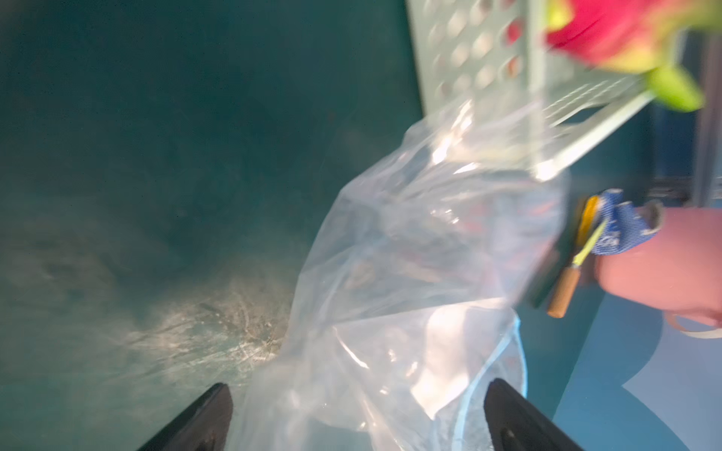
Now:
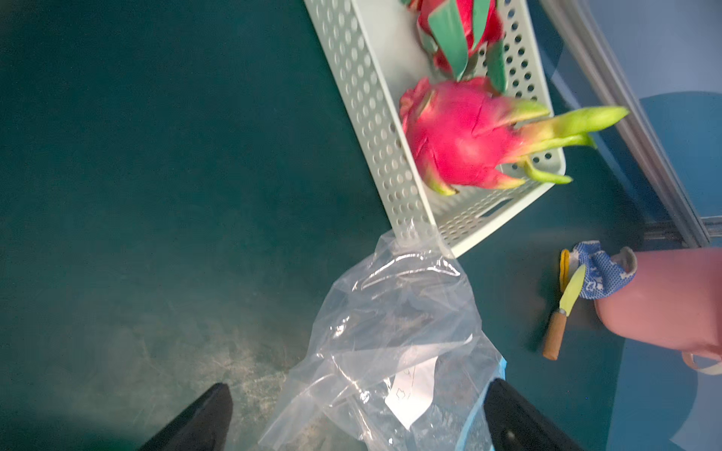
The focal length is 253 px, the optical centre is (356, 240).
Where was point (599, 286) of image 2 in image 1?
[615, 242]
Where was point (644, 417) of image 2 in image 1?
[606, 365]
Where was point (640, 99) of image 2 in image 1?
out of view
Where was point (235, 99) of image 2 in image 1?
out of view
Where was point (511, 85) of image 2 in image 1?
out of view
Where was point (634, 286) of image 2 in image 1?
[651, 244]
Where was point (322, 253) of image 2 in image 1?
[311, 154]
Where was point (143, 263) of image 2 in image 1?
out of view
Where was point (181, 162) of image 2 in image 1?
out of view
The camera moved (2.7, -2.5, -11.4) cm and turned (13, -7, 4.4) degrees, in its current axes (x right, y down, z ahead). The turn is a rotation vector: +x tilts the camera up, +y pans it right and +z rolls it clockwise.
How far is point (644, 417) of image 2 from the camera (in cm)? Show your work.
Same point in image 1: (606, 365)
Lens distortion: small, but non-square pixels can throw off triangulation
Depth by eye ≈ 54.2 cm
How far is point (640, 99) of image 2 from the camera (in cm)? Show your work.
Same point in image 1: out of view, so can't triangulate
Depth by eye ≈ 46.1 cm
